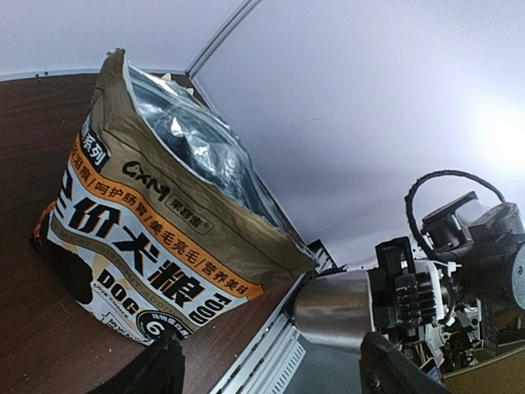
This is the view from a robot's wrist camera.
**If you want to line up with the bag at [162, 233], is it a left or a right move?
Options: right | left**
left

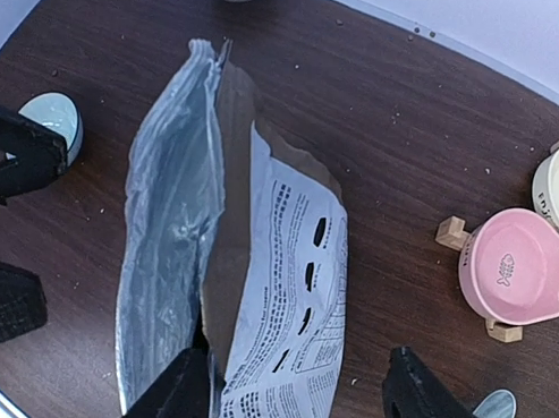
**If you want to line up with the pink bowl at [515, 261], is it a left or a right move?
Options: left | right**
right

